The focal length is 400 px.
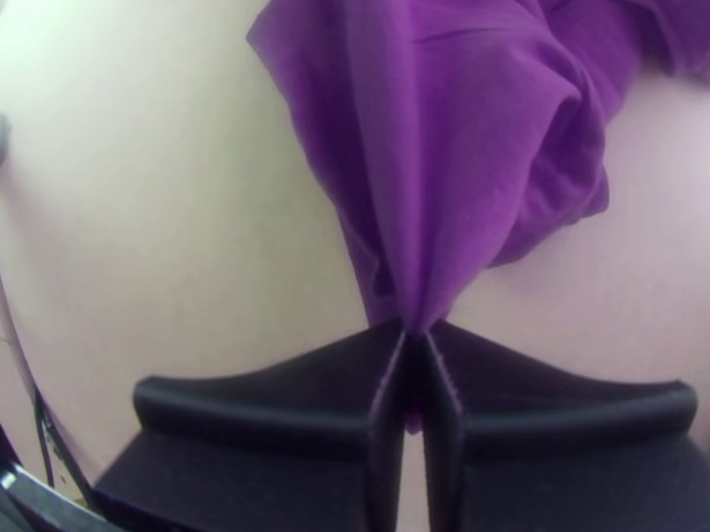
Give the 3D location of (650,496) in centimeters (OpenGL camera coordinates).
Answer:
(2.9, -2.6, -2.7)

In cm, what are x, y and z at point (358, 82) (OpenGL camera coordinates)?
(0.0, 6.0, -12.0)

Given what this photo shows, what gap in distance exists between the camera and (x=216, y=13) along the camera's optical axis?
18.1 cm

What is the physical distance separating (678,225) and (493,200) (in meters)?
0.142

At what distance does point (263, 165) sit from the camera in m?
0.178

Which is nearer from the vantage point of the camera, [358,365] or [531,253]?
[358,365]

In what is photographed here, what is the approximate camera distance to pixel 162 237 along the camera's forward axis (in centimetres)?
18.3

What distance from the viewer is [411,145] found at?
0.114 meters

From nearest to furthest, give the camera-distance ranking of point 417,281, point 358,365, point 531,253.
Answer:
point 358,365
point 417,281
point 531,253

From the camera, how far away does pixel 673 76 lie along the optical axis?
15.7 centimetres

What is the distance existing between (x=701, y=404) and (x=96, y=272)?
356 millimetres

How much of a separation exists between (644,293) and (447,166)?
13.7 cm

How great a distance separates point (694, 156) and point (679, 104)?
33mm

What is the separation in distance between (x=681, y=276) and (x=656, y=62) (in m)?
0.126

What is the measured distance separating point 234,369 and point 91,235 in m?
0.111

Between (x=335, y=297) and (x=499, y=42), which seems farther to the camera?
(x=335, y=297)

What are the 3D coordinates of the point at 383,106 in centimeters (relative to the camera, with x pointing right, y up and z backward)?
(0.8, 4.9, -11.6)

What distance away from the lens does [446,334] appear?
87 mm

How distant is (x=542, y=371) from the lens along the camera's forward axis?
5.8 cm

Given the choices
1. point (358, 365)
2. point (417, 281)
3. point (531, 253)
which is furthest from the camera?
point (531, 253)

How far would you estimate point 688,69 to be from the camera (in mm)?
142

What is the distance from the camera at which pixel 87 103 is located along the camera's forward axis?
0.189 metres
